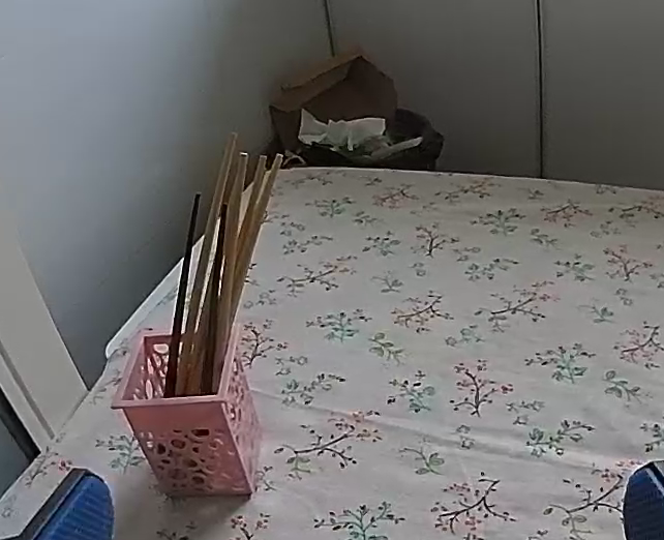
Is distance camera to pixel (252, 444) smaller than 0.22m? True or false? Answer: false
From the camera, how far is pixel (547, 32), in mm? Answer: roughly 985mm
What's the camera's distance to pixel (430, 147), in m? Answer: roughly 0.95m
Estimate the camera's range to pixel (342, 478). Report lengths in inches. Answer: roughly 17in
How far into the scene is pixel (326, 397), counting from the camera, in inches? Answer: roughly 20in
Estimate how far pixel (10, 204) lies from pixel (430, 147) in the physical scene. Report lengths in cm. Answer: roughly 61cm
